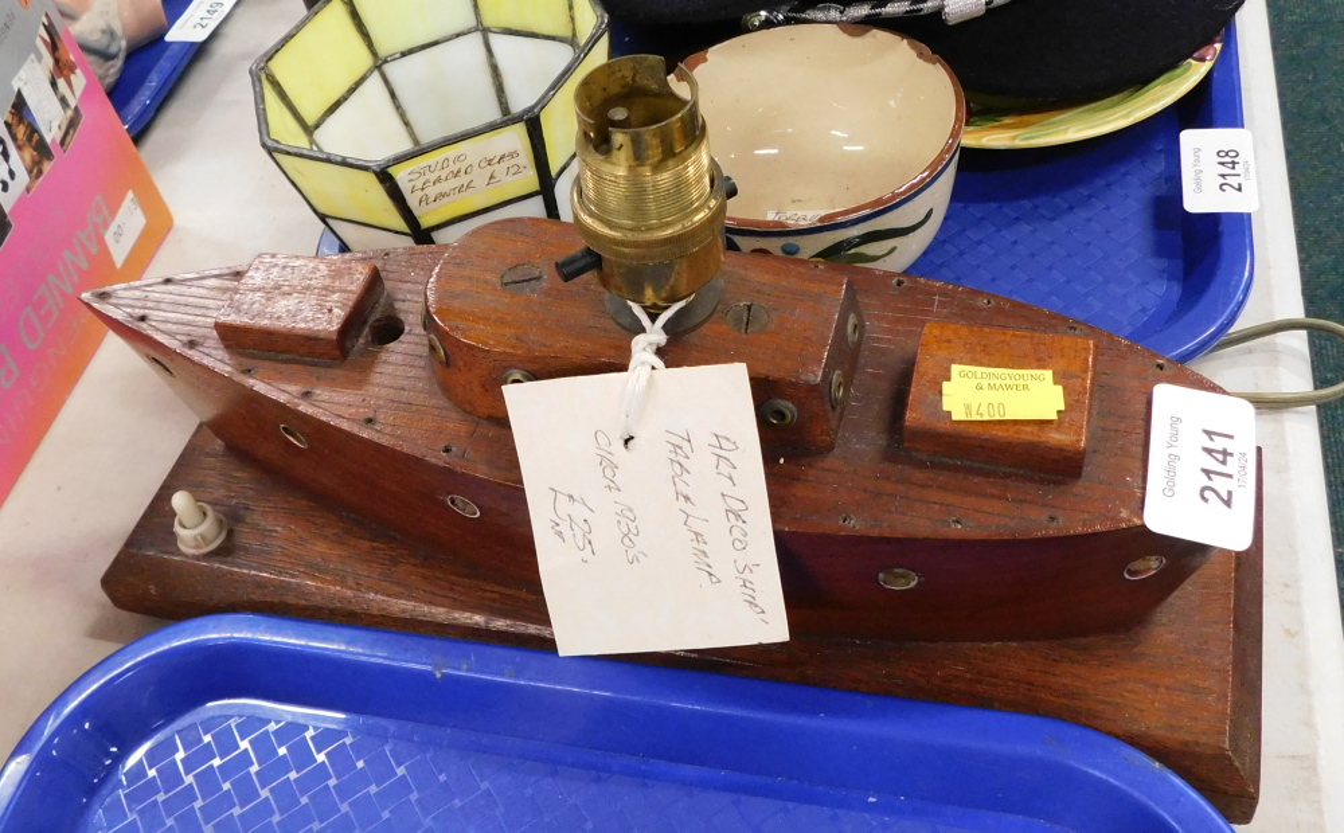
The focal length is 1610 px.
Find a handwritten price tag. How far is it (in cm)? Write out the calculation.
Location: (649, 512)
Opposite edges: (585, 378), (714, 646)
Span in the image = √((714 - 585)² + (646 - 378)²) = 297 px
Physical span ≈ 6.7 cm
Depth = focal length · physical span / span in the image = 1610 · 6.7 / 297 = 36.3 cm
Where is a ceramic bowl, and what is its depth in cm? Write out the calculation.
Location: (833, 140)
Opposite edges: (688, 59), (946, 204)
Span in the image = √((946 - 688)² + (204 - 59)²) = 296 px
Physical span ≈ 9.3 cm
Depth = focal length · physical span / span in the image = 1610 · 9.3 / 296 = 50.6 cm
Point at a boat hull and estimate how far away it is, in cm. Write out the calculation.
Location: (820, 515)
Opposite edges: (86, 297), (1207, 547)
Span in the image = √((1207 - 86)² + (547 - 297)²) = 1149 px
Physical span ≈ 27.5 cm
Depth = focal length · physical span / span in the image = 1610 · 27.5 / 1149 = 38.5 cm
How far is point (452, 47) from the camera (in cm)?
49.2
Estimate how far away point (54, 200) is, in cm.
49.4
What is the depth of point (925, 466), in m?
0.36
